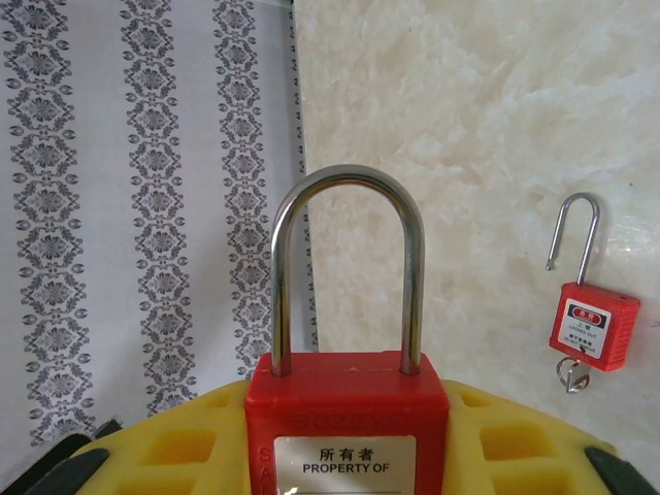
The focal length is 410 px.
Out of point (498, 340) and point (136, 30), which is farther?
point (136, 30)

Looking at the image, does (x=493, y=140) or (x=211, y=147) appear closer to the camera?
(x=493, y=140)

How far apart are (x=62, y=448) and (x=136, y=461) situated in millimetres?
92

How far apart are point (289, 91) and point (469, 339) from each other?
1.738 feet

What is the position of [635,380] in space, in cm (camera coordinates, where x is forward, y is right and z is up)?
(24.7, 18.8, -7.9)

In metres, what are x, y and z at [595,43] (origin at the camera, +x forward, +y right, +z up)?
(0.254, 0.168, 0.132)

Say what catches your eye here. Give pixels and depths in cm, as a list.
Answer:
- red padlock (347, 407): 7.4 cm
- closed steel shackle (347, 177): 7.9 cm

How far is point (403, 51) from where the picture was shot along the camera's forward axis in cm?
40.9

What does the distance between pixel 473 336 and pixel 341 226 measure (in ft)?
0.780

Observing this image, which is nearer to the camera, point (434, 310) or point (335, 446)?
point (335, 446)

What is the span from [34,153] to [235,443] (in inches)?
23.65

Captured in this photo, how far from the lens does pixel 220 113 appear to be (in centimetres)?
64.0

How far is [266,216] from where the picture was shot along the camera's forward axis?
2.199ft

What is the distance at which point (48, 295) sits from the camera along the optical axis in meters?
0.519

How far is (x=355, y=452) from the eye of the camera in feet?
0.250

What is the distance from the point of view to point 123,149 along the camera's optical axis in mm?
568

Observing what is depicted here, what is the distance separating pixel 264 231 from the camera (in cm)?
66.7

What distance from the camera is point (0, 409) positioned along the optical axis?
19.30 inches
